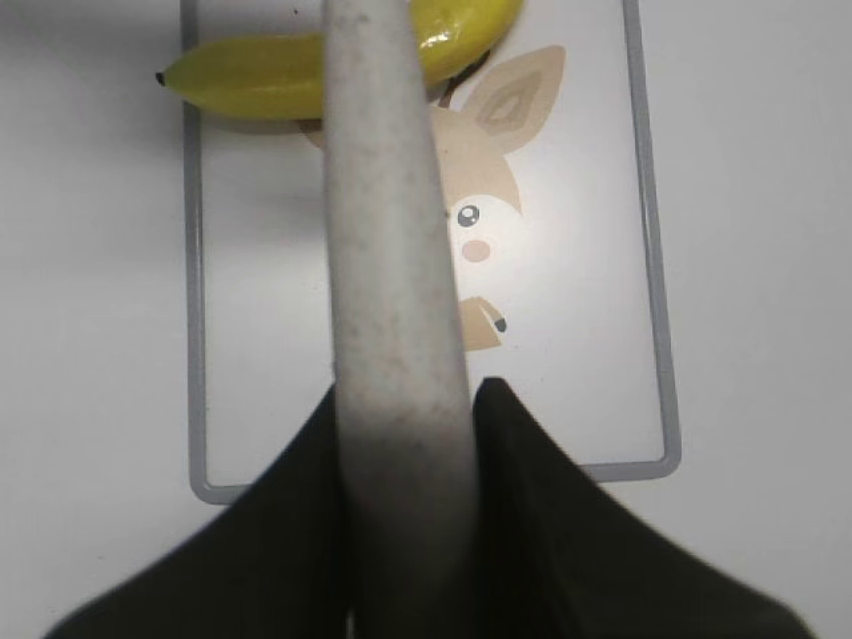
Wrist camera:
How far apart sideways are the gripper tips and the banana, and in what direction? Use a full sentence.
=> The off-center distance of the banana from the gripper centerline is 7.2 centimeters left.
